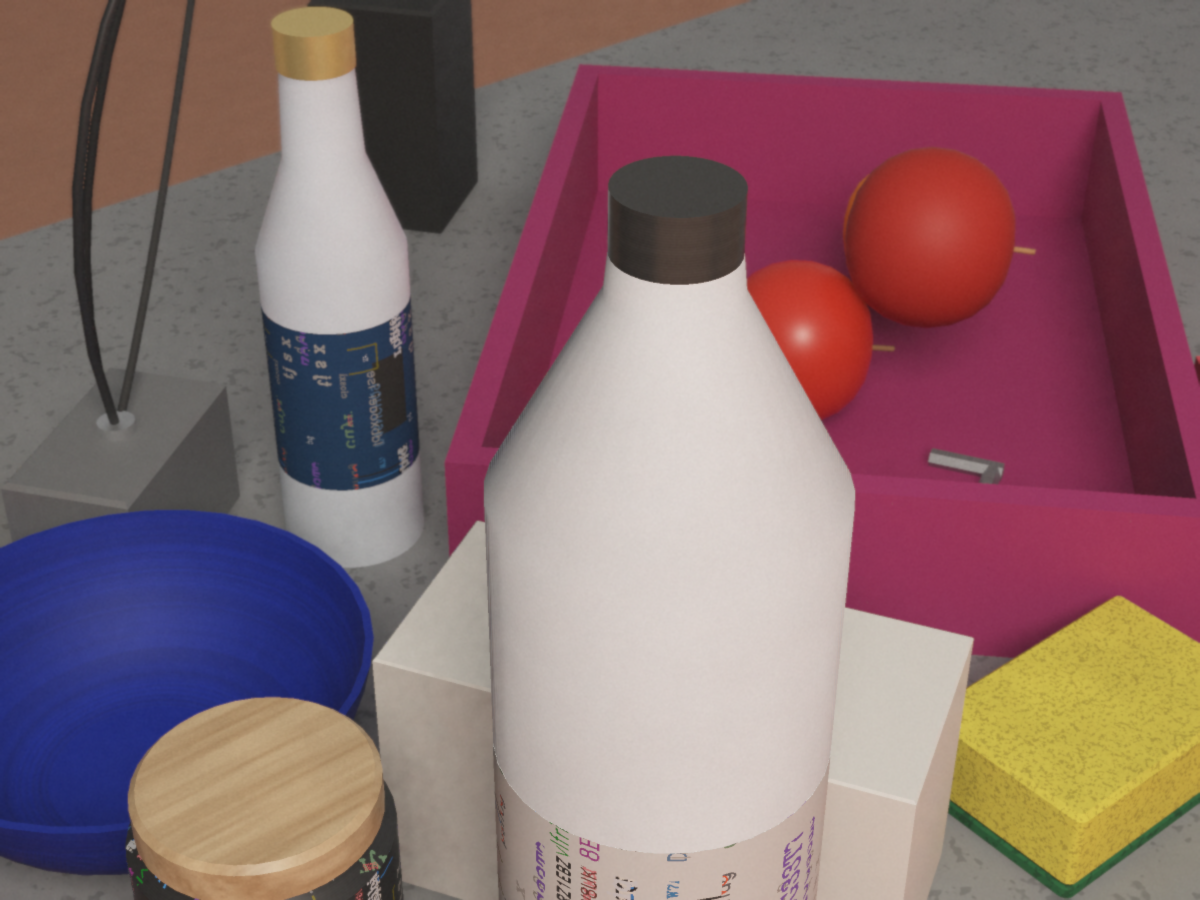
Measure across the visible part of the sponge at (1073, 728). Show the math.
Actual size ≈ 7.8 cm
Edges: (1019, 655), (1153, 836)
Size in pixels = sqrt((1153 - 1019)^2 + (836 - 655)^2) = 225 px
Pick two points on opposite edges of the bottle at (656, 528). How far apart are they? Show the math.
Actual size ≈ 8.5 cm
Edges: (485, 528), (852, 528)
Size in pixels = 852 - 485 = 367 px
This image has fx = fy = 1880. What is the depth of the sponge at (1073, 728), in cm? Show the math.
Depth = focal length * actual size / size in pixels = 1880 * 7.8 / 225 = 65.2 cm
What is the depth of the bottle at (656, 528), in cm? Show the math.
Depth = focal length * actual size / size in pixels = 1880 * 8.5 / 367 = 43.5 cm
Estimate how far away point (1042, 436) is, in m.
0.879
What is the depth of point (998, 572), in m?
0.729
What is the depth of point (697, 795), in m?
0.443
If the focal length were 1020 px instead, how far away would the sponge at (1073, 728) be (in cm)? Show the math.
Depth = focal length * actual size / size in pixels = 1020 * 7.8 / 225 = 35.4 cm
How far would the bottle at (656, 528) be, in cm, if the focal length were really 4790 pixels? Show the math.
Depth = focal length * actual size / size in pixels = 4790 * 8.5 / 367 = 110.9 cm
